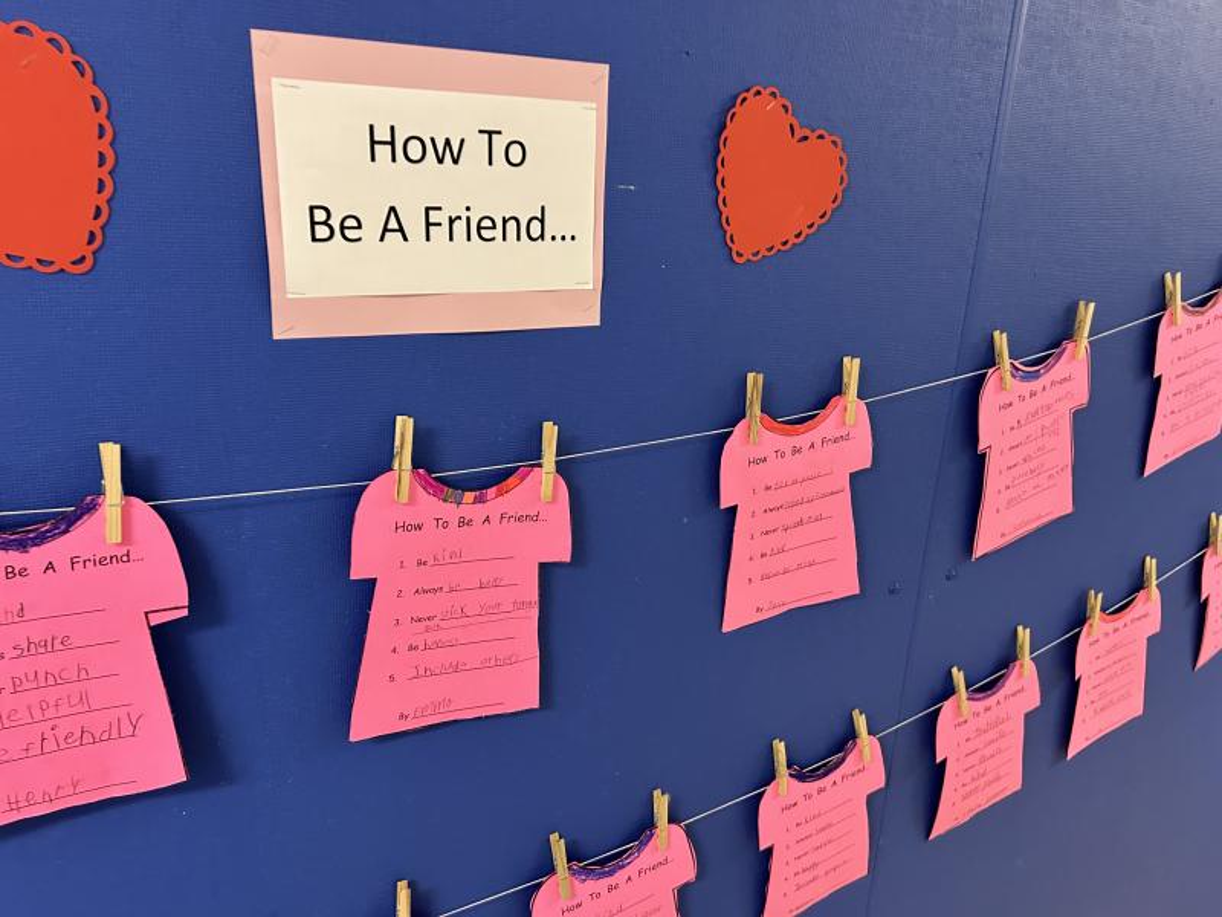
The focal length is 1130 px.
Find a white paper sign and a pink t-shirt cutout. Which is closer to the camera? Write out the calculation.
White paper sign: at (431, 191), depth ≈ 88.1 cm
Pink t-shirt cutout: at (452, 599), depth ≈ 99.0 cm
Comparison: 88.1 < 99.0
Closer: white paper sign
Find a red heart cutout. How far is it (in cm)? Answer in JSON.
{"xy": [775, 176], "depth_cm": 102.5}
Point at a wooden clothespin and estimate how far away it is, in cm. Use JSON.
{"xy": [112, 491], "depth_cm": 83.6}
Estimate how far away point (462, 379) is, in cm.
94.6
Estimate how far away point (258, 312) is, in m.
0.859
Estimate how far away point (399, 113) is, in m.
0.858
